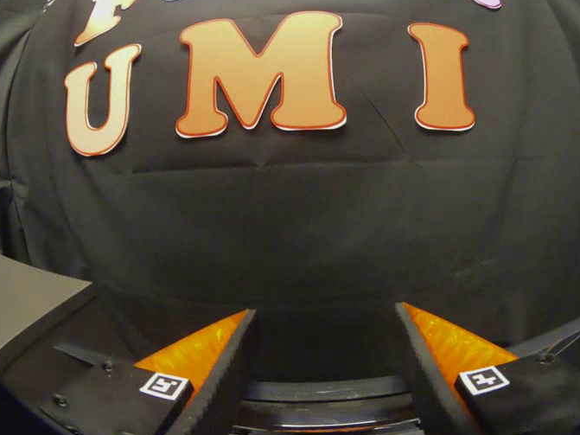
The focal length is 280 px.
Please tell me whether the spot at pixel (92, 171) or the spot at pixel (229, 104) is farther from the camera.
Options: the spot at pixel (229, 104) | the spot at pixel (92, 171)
the spot at pixel (92, 171)
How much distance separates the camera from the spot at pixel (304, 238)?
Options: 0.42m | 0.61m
0.61m
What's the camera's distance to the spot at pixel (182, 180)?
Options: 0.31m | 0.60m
0.60m
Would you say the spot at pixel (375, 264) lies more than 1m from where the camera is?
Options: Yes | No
No
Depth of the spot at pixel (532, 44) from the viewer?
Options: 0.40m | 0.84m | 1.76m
0.40m
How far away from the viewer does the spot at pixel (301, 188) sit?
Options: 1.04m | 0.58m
0.58m
